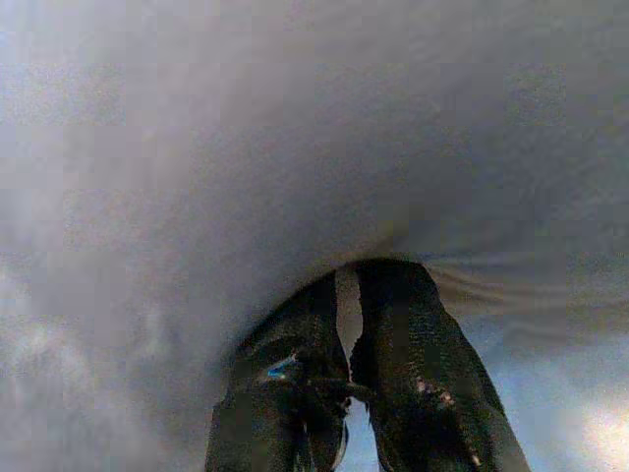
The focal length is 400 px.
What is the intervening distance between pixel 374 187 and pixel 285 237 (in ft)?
0.06

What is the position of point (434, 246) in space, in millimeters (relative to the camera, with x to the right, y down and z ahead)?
(22, 3, 72)

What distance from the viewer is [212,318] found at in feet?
0.23

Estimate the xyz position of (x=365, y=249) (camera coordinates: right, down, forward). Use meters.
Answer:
(0.009, 0.003, 0.070)

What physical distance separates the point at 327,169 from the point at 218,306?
0.03 meters

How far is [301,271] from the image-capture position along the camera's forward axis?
0.07m

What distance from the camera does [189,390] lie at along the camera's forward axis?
80 millimetres

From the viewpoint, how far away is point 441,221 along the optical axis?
0.07m

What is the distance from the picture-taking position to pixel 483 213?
0.07 m

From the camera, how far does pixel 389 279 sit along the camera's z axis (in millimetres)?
67

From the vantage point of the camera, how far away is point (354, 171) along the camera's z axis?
6.3 cm

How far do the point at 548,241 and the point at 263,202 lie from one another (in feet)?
0.17

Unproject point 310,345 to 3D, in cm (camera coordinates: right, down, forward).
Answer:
(0.0, 1.9, 6.6)

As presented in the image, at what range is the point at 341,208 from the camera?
0.07 meters

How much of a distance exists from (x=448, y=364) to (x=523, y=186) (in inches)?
1.20

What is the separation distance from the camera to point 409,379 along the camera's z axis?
6.0 centimetres
